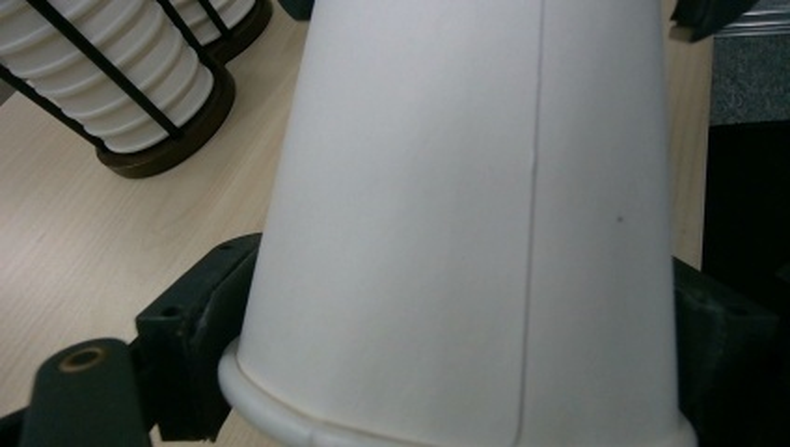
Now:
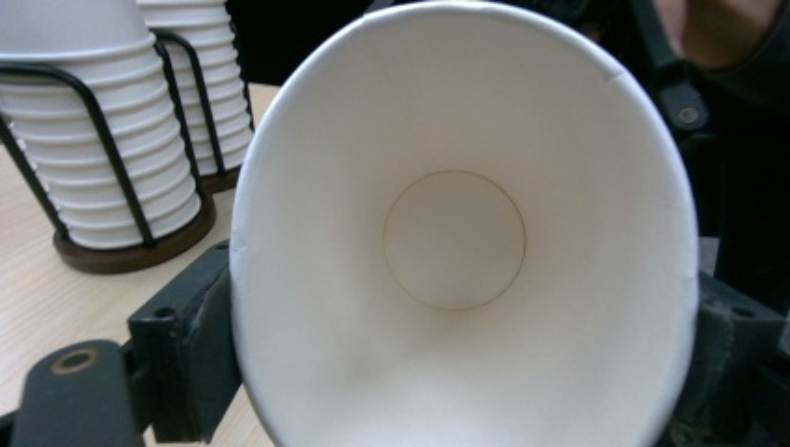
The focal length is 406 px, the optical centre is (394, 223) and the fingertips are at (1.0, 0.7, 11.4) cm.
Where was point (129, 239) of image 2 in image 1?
[155, 134]
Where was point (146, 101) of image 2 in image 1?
out of view
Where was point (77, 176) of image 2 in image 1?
[68, 80]
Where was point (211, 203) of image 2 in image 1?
[225, 73]
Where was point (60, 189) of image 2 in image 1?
[65, 100]
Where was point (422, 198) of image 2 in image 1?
out of view
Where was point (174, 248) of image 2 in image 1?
[201, 132]
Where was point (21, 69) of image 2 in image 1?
out of view
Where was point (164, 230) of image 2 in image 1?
[184, 115]
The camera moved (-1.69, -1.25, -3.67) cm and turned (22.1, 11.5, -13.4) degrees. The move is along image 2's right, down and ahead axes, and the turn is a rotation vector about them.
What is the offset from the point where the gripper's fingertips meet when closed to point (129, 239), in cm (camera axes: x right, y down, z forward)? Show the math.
Match in image 1: (155, 134)
Lens distortion: small
Without the rotation = (155, 134) rotated by (-22.1, -11.5, 13.4) degrees = (55, 221)
Disparity in x = 55 − 129 = -74 px
Pixels from centre = 55 − 394 = -339 px
Depth = (focal length × move right − pixels from centre × move ahead) / disparity = (406 × (-1.69) − (-339) × (-3.67)) / (-74) = (-686.14 − 1244.13) / (-74) = -1930.27 / (-74) = 26.1 cm
Right of the camera ≈ -17.3 cm
Down from the camera ≈ 1.0 cm
From the fingertips = (right, down, depth) − fingertips = (-17.3, 1.0, 26.1) − (1.0, 0.7, 11.4) = (-18.3, 0.3, 14.7) cm
If I closed now, would that point be between the fingertips? no
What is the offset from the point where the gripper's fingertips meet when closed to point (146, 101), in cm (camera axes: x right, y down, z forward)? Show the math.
Match in image 1: out of view, so can't triangulate
Depth ≈ 24.0 cm
Right of the camera ≈ -14.9 cm
Down from the camera ≈ -7.3 cm
From the fingertips = (right, down, depth) − fingertips = (-14.9, -7.3, 24.0) − (1.0, 0.7, 11.4) = (-15.9, -8.0, 12.6) cm
If I closed now, would that point be between the fingertips? no
